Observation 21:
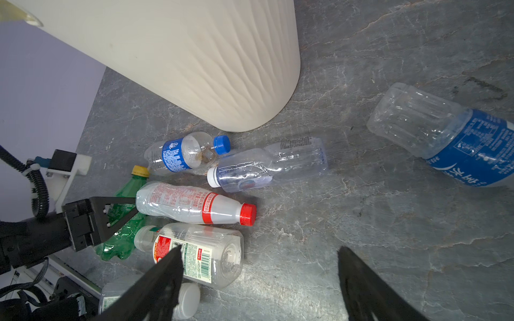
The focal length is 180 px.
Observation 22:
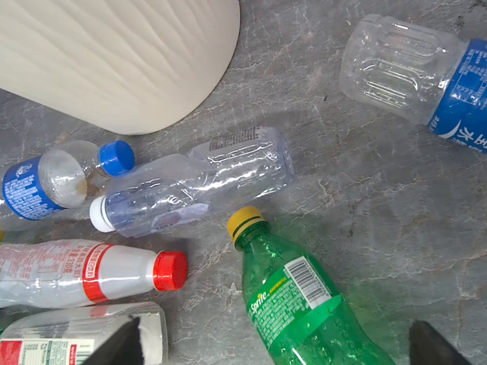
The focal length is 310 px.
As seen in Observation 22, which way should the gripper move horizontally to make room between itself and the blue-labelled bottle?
Left.

